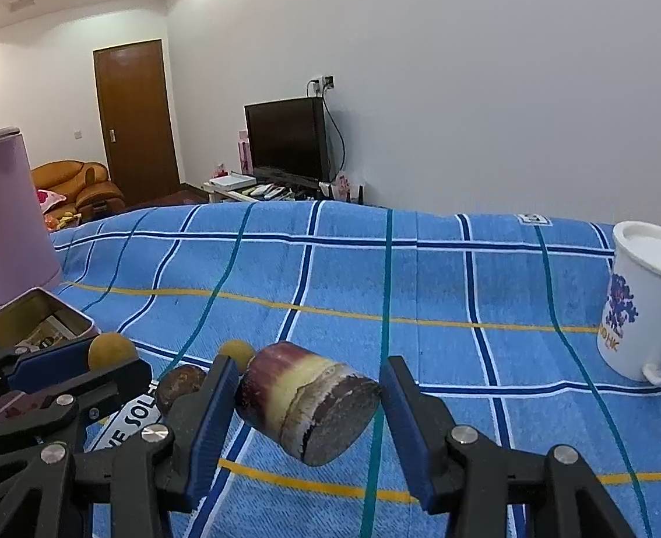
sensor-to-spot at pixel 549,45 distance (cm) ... 83.3
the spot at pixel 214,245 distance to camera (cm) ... 36.9
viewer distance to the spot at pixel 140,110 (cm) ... 354.3
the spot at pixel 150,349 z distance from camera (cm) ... 26.2
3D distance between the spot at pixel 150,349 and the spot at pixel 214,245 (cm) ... 14.3
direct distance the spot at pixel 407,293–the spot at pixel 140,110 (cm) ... 441.5
